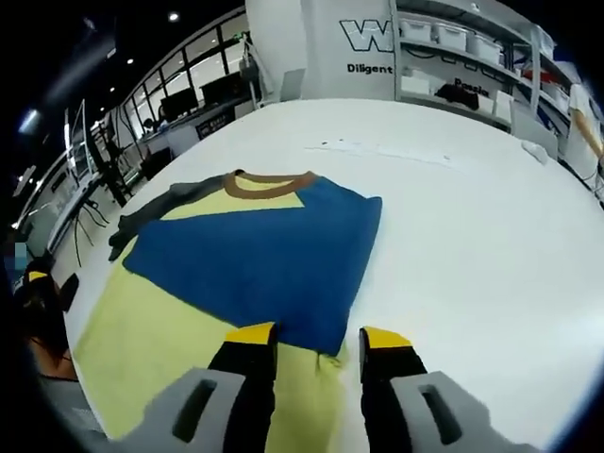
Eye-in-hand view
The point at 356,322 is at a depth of 12.7 centimetres.
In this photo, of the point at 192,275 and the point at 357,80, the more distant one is the point at 357,80.
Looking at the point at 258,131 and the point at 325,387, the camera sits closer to the point at 325,387.
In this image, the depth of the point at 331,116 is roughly 49.1 centimetres.
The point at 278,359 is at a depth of 11.4 centimetres.
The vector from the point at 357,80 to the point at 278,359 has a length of 258.4 centimetres.
